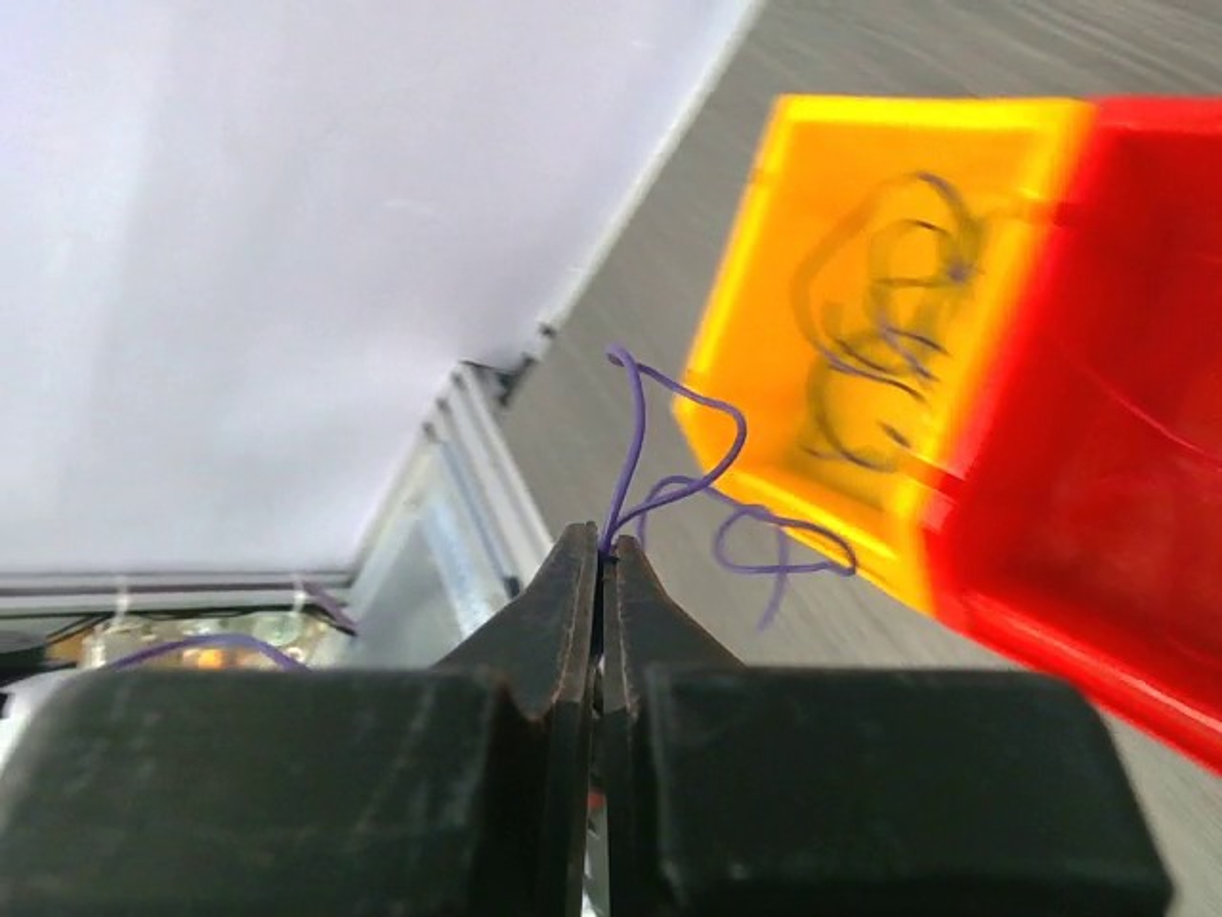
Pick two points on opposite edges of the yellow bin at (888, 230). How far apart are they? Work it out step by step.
Actual size ≈ 16.5 cm
Edges: (799, 516), (933, 102)
Size in pixels = √((933 - 799)² + (516 - 102)²) = 435 px
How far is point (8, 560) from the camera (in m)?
0.579
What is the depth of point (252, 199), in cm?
45.7
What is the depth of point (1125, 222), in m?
0.234
